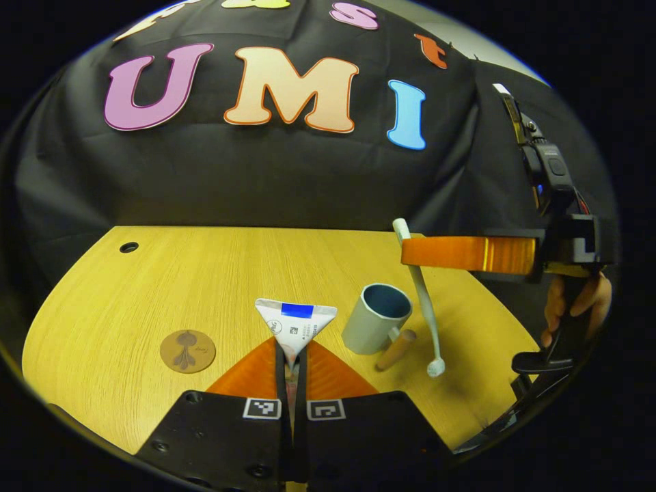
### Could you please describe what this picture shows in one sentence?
A fisheye view shows one gripper holding a white tube and another holding a pale toothbrush over a wooden table with a mug and a round coaster, in front of a black cloth with colourful letters.

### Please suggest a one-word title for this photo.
Robotics

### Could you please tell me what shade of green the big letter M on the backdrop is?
It's actually peach-orange, not green.

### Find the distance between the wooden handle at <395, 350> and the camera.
22.9cm

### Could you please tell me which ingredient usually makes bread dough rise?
Yeast, usually.

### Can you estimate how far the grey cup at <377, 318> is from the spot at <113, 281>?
48.7cm

